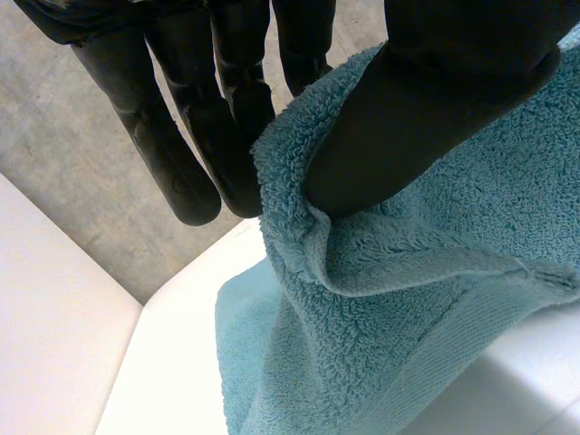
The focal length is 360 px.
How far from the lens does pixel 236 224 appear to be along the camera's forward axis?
0.63m

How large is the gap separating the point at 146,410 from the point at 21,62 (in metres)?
0.52

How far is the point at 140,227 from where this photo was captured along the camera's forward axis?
604 mm

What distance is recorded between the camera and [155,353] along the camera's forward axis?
16.17 inches

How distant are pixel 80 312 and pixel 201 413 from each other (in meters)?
0.30

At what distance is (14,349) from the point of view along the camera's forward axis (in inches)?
13.72

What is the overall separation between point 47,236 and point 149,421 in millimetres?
358

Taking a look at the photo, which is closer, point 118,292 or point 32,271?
point 32,271

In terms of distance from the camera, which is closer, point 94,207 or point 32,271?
point 32,271

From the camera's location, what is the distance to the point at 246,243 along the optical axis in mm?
524

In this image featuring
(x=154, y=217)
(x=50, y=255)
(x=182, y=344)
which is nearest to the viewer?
(x=182, y=344)

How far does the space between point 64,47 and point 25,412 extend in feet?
1.59

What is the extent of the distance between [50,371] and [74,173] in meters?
0.32

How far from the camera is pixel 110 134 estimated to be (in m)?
0.56

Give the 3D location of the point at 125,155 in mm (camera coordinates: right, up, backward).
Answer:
(-267, 105, -573)

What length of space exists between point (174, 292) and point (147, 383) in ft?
0.66

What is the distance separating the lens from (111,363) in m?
0.44

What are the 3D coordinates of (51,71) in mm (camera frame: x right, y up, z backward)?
(-357, 223, -524)

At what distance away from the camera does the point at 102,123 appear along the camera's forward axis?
55.5 centimetres

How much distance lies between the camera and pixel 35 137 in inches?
21.26

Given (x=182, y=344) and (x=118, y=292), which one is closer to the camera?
(x=182, y=344)

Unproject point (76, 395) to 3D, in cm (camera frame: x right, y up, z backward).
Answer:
(-22.4, -18.3, -36.8)

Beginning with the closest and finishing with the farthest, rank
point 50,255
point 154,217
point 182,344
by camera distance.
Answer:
point 182,344 → point 50,255 → point 154,217
